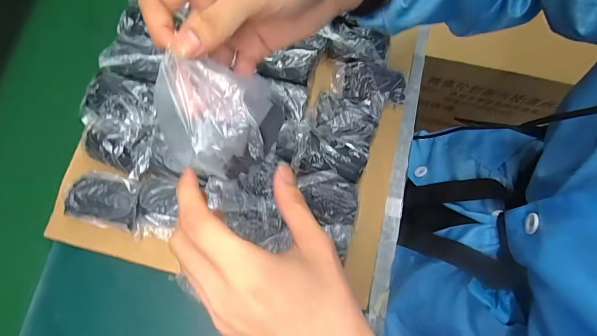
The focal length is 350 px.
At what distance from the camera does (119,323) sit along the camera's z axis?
0.363 metres

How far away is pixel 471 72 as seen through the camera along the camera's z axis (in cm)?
66.6

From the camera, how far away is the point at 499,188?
0.440m

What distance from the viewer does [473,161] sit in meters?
0.487

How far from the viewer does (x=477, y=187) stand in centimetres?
45.4

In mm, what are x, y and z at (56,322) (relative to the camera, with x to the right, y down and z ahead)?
(-242, 156, 356)

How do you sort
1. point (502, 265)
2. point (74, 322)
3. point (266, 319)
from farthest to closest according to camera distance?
point (502, 265), point (74, 322), point (266, 319)

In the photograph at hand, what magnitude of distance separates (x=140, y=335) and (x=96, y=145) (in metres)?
0.200

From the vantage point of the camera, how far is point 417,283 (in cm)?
46.4

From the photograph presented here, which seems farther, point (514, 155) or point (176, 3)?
point (514, 155)

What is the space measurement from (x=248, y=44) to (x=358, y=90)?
0.169m

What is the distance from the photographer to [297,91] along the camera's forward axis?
39.4cm

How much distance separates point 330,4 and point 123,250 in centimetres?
30.9

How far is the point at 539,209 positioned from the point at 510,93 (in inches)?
18.22

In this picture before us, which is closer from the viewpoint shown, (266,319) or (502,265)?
(266,319)

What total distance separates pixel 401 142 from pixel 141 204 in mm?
288

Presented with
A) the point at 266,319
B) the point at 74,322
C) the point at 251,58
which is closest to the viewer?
the point at 266,319

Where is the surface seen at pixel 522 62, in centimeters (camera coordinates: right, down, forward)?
(40.3, -18.9, 62.1)

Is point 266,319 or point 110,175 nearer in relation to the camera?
point 266,319

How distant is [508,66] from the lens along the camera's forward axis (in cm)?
63.3

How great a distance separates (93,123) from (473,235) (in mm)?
459

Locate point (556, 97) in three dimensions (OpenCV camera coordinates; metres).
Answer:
(0.497, -0.135, 0.664)

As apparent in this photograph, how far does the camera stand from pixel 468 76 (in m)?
0.680
